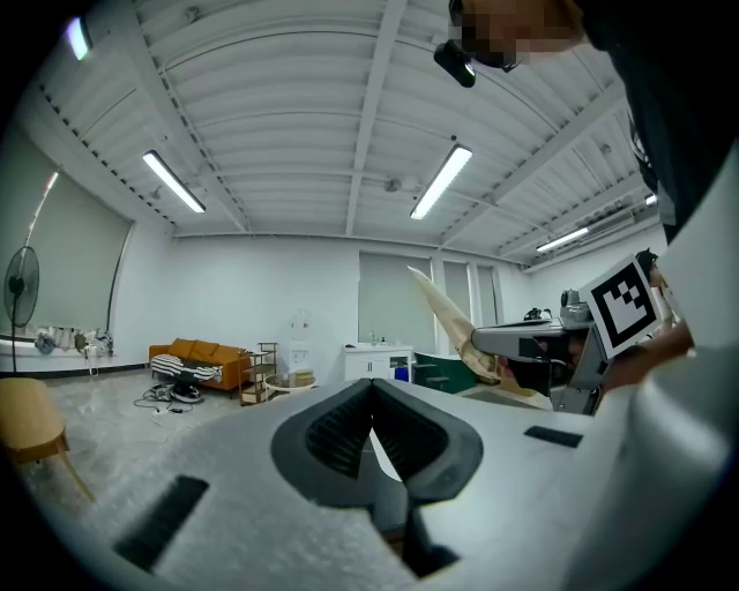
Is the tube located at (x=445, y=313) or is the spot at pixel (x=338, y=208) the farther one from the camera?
The spot at pixel (x=338, y=208) is more distant.

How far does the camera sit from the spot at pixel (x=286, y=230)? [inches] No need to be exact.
I'd say 116 in.

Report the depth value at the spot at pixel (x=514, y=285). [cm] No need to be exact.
Approximately 399 cm.

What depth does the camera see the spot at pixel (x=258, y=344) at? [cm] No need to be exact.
Depth: 259 cm.

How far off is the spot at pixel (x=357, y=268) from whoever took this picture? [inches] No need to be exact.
That's 128 in.

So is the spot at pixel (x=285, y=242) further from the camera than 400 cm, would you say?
Nope

